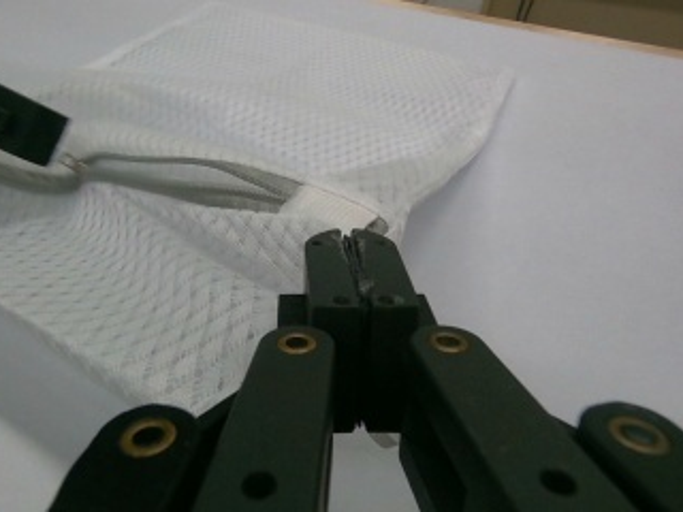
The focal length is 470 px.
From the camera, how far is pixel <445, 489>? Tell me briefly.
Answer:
About 66 mm.
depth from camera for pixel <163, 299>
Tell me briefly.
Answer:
About 174 mm from the camera.
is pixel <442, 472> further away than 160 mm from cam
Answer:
no
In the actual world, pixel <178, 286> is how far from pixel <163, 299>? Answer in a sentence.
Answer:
I'd say 7 mm.
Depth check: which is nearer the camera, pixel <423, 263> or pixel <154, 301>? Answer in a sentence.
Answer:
Pixel <154, 301> sits closer.
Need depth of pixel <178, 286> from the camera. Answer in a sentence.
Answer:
I'd say 177 mm.
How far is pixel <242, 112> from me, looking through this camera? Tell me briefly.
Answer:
Somewhere near 283 mm.
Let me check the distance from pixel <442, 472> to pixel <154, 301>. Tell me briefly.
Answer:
Best guess: 138 mm.
